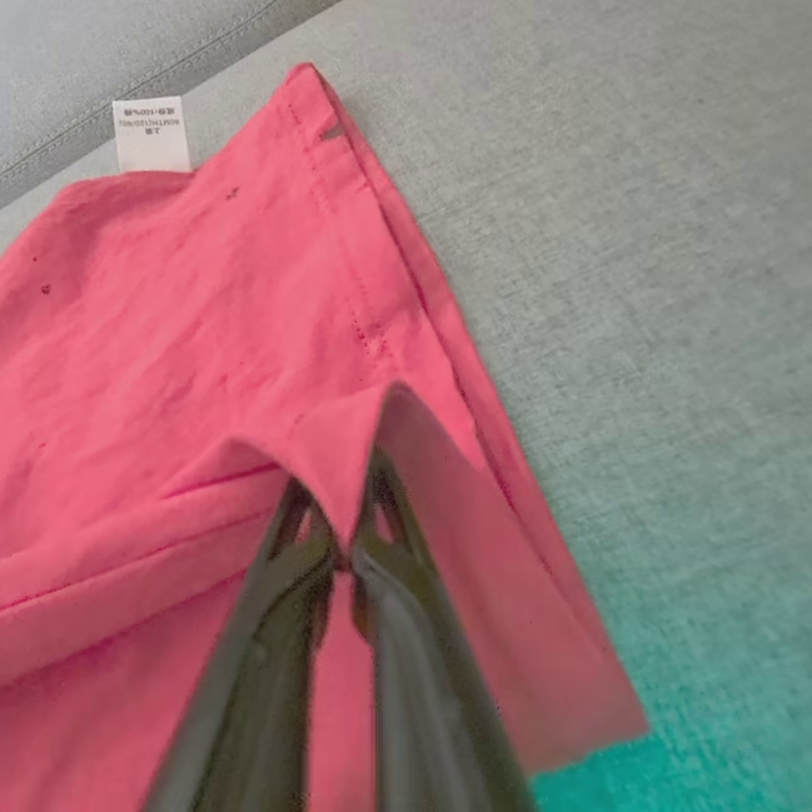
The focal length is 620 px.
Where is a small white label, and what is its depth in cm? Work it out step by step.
Pixel: (153, 135)
Opposite edges: (114, 139), (185, 133)
Span in the image = sqrt((185 - 114)^2 + (139 - 133)^2) = 71 px
Physical span ≈ 2.5 cm
Depth = focal length * physical span / span in the image = 620 * 2.5 / 71 = 21.8 cm
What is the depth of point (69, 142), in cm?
45.4
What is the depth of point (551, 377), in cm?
13.3
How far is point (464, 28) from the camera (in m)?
0.218
